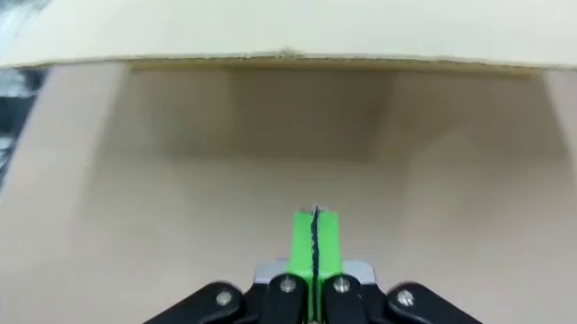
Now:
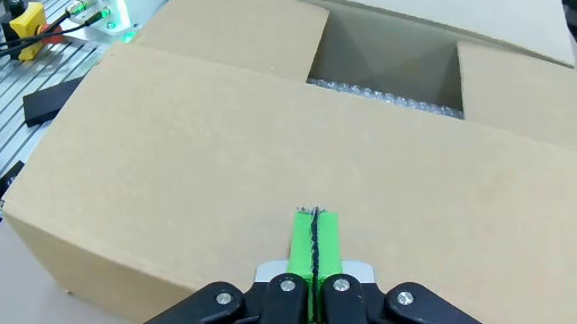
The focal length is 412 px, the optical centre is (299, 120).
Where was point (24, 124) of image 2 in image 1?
hidden
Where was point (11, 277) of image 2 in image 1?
[81, 79]
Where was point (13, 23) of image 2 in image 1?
out of view
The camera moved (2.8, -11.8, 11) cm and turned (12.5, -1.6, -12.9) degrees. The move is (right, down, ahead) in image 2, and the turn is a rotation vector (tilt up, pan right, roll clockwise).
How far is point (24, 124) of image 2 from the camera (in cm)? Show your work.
Same point in image 1: hidden, so can't triangulate
Estimated depth ~ 51.9 cm
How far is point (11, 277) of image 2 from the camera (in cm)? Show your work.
Same point in image 1: (81, 79)
Lens distortion: too large to triangulate
Estimated depth ~ 22.9 cm
